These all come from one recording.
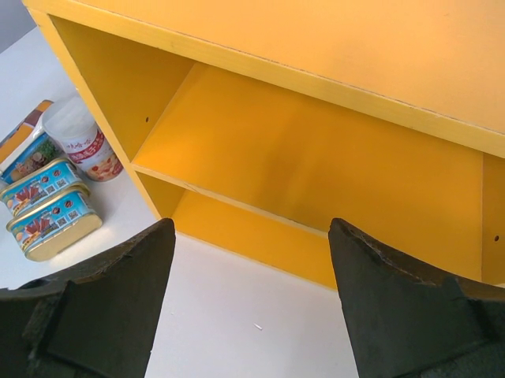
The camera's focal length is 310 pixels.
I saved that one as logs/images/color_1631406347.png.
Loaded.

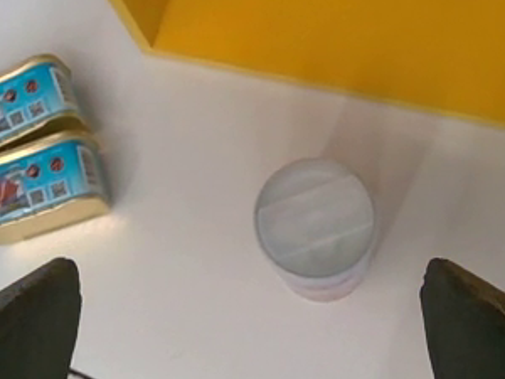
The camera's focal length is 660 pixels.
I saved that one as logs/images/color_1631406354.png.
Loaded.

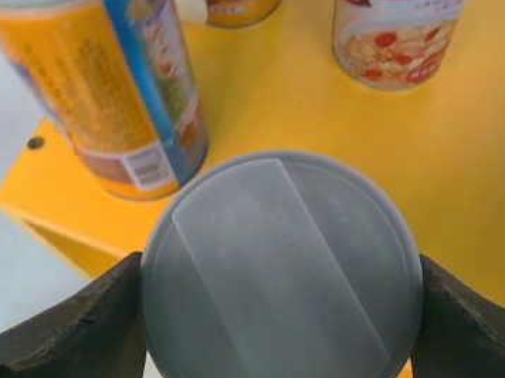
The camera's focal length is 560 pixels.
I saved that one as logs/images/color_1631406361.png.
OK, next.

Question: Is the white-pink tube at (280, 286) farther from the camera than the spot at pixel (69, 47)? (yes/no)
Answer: No

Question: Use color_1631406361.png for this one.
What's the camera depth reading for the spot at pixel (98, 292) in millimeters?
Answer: Roughly 112 mm

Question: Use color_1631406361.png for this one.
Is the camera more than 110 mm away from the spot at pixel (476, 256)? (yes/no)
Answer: Yes

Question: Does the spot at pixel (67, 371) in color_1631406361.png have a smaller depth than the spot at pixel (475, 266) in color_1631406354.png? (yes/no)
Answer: Yes

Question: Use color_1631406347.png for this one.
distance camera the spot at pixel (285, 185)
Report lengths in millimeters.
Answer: Roughly 284 mm

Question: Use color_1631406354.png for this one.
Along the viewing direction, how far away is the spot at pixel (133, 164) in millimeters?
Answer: Roughly 495 mm

